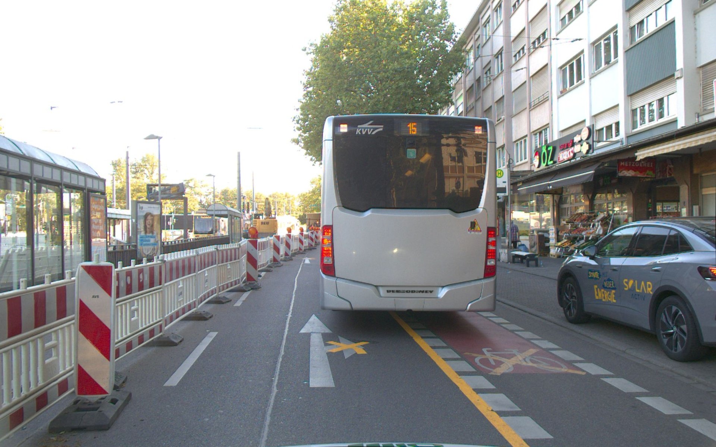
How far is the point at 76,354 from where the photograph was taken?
5.07m

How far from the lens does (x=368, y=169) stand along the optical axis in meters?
8.24

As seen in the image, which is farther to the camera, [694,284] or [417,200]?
[417,200]

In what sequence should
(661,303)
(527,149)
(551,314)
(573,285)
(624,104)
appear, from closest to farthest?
(661,303), (573,285), (551,314), (624,104), (527,149)

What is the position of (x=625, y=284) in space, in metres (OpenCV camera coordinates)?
(3.53, 0.83, 8.12)

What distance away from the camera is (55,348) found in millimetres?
4730

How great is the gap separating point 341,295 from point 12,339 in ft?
14.5

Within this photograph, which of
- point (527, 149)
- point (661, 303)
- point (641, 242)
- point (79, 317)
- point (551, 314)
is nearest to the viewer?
point (79, 317)

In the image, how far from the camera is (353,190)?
818cm

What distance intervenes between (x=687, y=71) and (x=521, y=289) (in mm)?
8360

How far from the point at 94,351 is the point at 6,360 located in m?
0.95

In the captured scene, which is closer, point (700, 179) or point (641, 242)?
point (641, 242)

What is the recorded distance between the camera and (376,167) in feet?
26.9

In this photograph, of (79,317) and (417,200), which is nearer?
(79,317)

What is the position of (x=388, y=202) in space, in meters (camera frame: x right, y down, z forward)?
(0.34, -0.23, 8.17)

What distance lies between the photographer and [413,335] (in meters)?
8.54

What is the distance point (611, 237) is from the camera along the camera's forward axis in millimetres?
8824

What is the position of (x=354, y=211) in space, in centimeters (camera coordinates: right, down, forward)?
(-12, -12, 830)

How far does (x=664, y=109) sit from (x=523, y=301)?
10.0 meters

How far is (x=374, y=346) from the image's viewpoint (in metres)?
7.85

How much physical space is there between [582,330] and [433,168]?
3.38 metres

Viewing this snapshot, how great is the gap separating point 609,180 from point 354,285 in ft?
57.2

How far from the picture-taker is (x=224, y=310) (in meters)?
11.0
